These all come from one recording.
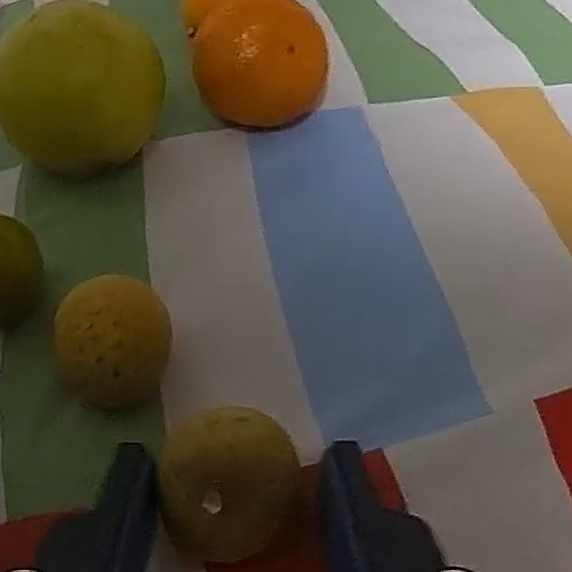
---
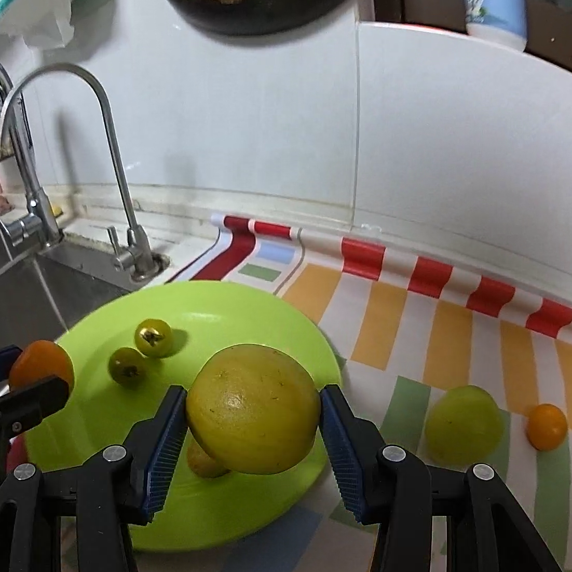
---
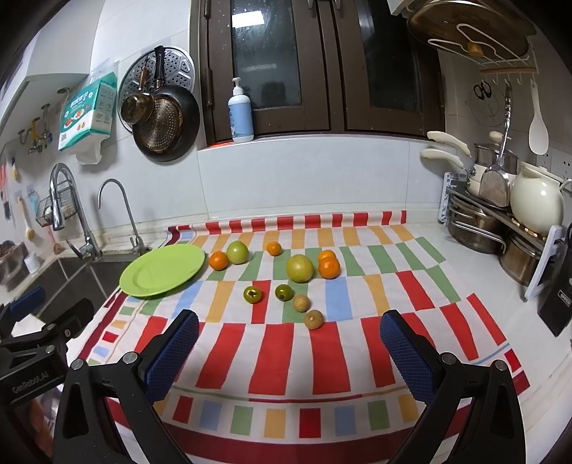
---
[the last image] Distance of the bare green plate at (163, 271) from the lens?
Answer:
Its depth is about 45.3 cm.
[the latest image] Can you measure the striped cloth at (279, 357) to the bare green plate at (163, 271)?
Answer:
~35.0 cm
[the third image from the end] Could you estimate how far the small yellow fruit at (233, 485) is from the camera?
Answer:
Its depth is about 10.9 cm.
